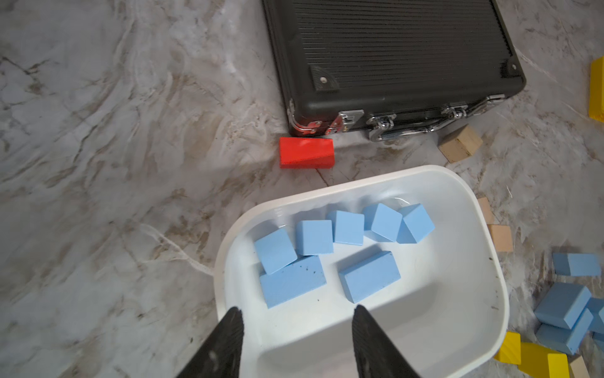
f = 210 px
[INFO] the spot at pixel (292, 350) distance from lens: 8in
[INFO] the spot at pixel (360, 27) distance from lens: 8in
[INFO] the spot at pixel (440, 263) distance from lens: 10in
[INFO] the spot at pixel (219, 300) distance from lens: 6in
